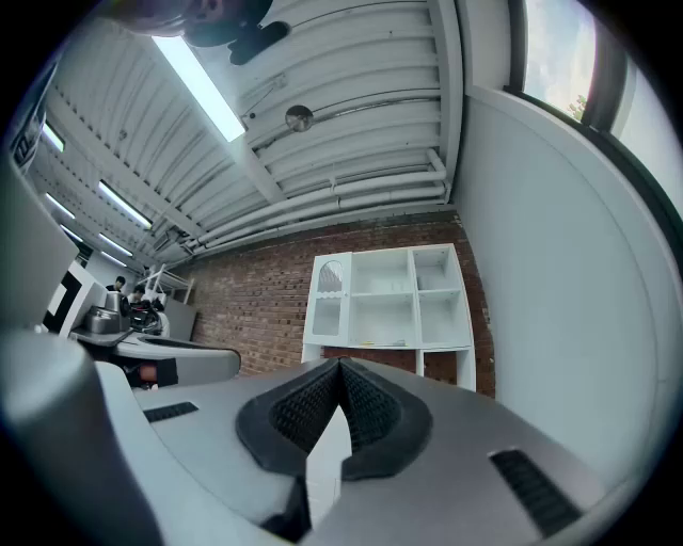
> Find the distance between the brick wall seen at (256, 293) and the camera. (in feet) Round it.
6 feet
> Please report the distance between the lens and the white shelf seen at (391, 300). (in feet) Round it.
4 feet
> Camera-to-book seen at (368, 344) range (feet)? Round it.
3 feet
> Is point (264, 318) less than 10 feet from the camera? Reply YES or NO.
YES
